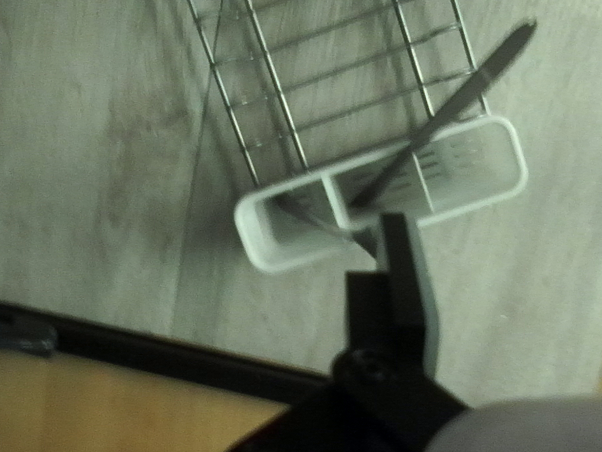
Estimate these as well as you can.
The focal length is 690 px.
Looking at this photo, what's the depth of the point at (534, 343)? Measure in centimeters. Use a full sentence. The distance from the camera to the point at (534, 343) comes out to 47.6cm.
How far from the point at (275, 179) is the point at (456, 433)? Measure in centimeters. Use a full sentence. From the point at (456, 433) to the point at (275, 179) it is 39.9cm.
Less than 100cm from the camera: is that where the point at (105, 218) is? Yes.
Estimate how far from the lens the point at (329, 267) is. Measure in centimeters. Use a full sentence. The range from the camera to the point at (329, 267) is 48.2cm.
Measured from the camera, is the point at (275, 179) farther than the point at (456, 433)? Yes.
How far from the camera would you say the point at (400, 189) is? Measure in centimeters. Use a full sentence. As far as I can tell, the point at (400, 189) is 37.4cm from the camera.
